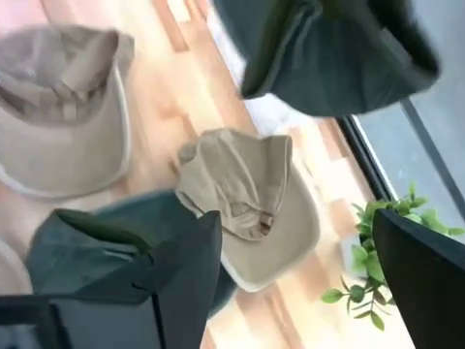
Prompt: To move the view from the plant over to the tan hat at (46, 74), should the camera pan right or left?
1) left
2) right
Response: 1) left

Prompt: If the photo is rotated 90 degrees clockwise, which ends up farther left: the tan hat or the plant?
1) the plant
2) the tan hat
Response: 1) the plant

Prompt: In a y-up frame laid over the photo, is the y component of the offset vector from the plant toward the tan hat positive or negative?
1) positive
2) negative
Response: 1) positive

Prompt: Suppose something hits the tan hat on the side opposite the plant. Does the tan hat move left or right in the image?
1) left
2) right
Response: 2) right

